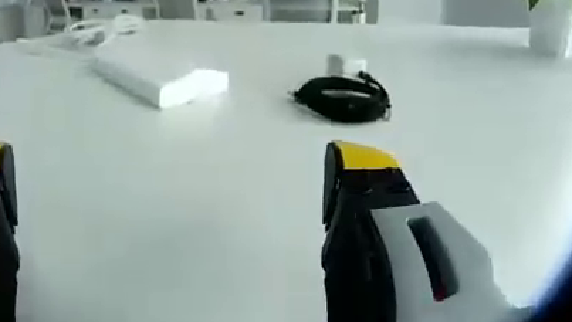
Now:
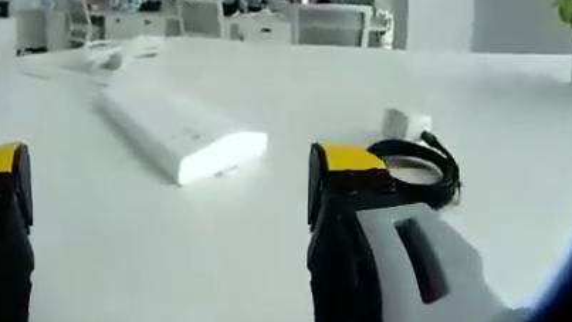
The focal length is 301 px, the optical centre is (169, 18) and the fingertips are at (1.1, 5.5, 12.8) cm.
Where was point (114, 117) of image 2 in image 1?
[104, 74]
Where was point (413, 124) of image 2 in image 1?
[349, 64]
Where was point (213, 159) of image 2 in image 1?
[186, 89]
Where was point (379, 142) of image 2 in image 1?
[319, 78]
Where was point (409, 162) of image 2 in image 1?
[348, 94]
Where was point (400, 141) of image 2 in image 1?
[339, 77]
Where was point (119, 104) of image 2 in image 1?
[108, 63]
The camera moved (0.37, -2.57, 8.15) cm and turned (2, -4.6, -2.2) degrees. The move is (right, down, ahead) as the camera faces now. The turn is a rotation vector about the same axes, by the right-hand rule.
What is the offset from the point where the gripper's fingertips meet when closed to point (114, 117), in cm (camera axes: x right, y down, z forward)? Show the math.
Same point in image 1: (104, 74)
Lens distortion: too large to triangulate
Depth by eye ≈ 33.8 cm
Right of the camera ≈ -6.5 cm
Down from the camera ≈ 11.7 cm
From the fingertips = (right, down, depth) - fingertips = (-6.5, 11.7, 33.8) - (1.1, 5.5, 12.8) = (-7.6, 6.2, 21.0) cm
Between the fingers? no
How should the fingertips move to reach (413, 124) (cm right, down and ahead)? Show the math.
Same point in image 1: (349, 64)
Lens distortion: too large to triangulate
Depth by eye ≈ 19.4 cm
Right of the camera ≈ 22.3 cm
Down from the camera ≈ 9.7 cm
From the fingertips = (right, down, depth) - fingertips = (22.3, 9.7, 19.4) - (1.1, 5.5, 12.8) = (21.2, 4.2, 6.6) cm
Between the fingers? no
